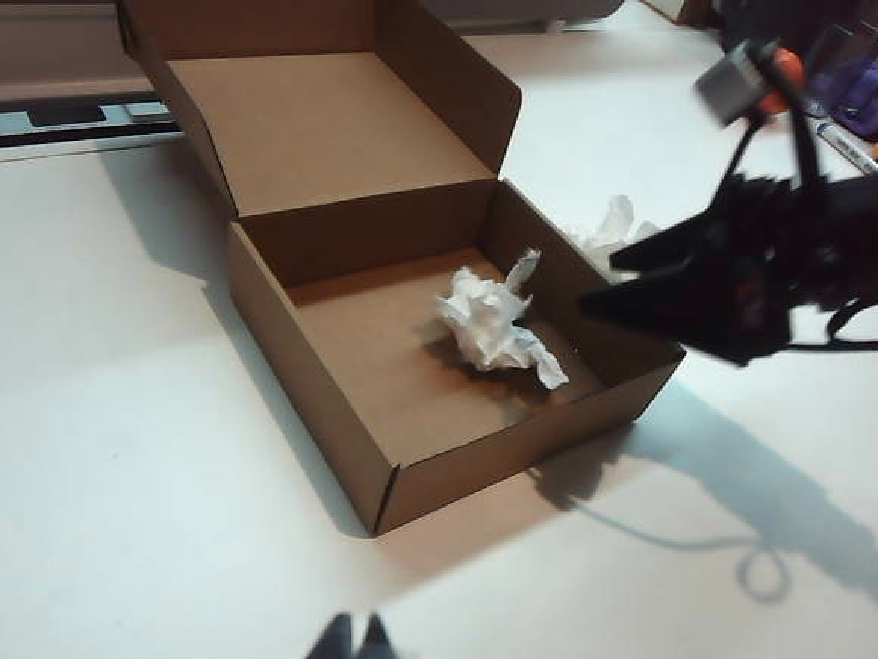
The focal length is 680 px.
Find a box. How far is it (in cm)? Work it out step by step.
Position in the image: (348, 128)
Opposite edges: (232, 296), (511, 132)
Size in pixels = √((511 - 232)² + (296 - 132)²) = 324 px
Actual size ≈ 22.2 cm
Distance from the camera = focal length × actual size / size in pixels = 680 × 22.2 / 324 = 46.6 cm
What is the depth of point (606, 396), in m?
0.38
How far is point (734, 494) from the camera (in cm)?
42.3
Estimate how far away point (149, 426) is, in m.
0.36
